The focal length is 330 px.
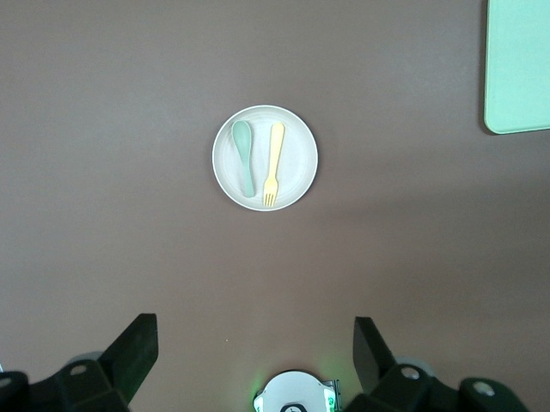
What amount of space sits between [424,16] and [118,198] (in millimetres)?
677

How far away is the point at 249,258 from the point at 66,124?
0.45 m

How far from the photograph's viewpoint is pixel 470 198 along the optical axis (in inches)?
26.30

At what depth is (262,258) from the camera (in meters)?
0.70

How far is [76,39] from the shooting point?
1.985 feet

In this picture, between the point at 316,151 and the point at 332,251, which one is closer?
the point at 316,151

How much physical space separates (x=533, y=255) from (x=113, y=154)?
0.89 meters

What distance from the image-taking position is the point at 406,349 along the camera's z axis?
741 mm

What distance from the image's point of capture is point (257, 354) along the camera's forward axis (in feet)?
2.45

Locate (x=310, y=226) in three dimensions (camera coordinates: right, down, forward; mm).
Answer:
(67, 34, 682)

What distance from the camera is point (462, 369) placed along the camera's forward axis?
0.75 meters

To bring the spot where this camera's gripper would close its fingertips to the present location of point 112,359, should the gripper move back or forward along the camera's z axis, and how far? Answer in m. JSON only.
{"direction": "back", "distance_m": 0.050}

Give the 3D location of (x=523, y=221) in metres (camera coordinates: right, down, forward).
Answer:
(0.505, 0.023, 0.677)

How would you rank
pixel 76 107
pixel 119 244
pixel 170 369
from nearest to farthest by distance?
1. pixel 76 107
2. pixel 119 244
3. pixel 170 369

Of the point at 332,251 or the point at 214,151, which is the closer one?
the point at 214,151

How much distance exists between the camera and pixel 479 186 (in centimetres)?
66.3

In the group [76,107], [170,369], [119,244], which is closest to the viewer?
[76,107]

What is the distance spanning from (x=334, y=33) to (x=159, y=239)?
1.728ft

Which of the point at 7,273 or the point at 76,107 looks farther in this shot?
the point at 7,273

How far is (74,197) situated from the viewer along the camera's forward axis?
0.67 meters

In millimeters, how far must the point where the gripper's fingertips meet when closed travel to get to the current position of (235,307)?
583

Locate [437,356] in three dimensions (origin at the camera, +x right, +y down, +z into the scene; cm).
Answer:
(36.1, 33.1, 74.4)

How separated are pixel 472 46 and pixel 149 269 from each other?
76.8 cm

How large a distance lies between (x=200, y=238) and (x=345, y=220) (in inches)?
11.82

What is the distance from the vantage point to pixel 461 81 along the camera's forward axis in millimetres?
621

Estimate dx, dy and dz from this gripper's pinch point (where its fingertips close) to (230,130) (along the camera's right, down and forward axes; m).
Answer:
(-0.079, -0.215, 0.472)

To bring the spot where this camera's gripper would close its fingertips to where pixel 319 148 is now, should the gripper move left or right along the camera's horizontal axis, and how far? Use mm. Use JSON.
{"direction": "right", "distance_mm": 91}
